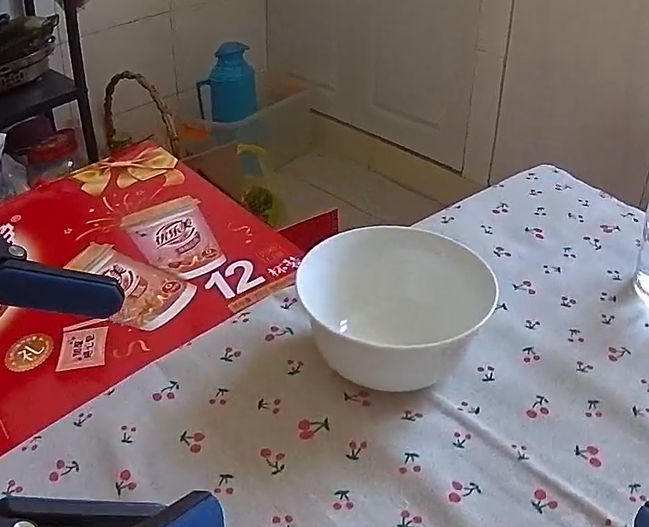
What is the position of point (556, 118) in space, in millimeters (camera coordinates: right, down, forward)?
(469, -313, 1248)

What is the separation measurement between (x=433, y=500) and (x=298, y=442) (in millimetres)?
78

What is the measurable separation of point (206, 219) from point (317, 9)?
129.9 cm

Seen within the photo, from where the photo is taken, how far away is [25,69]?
126.2 centimetres

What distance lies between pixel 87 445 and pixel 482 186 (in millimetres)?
1292

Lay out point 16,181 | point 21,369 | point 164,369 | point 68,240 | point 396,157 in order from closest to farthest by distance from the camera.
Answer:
point 164,369, point 21,369, point 68,240, point 16,181, point 396,157

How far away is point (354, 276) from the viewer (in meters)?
0.382

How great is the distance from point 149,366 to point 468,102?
1.207 meters

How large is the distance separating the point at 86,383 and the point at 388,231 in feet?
0.724

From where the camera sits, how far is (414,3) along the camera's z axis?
1415 millimetres

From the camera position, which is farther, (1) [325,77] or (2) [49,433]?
(1) [325,77]

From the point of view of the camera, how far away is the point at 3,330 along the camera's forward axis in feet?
1.489

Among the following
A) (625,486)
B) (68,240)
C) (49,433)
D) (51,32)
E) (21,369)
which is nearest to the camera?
(625,486)

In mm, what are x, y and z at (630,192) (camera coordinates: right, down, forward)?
(605, -157, 1180)

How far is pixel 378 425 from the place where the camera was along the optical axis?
330mm

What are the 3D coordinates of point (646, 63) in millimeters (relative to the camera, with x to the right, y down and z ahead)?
(575, -392, 1041)

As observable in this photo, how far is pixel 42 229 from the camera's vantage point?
22.03 inches

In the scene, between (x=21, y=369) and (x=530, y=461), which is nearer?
(x=530, y=461)

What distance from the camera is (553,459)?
12.12 inches

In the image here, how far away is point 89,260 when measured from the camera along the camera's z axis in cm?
51.9

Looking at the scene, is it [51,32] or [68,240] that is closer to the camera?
[68,240]

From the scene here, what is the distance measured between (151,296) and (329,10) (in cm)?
137.1

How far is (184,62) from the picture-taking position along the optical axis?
174.2cm
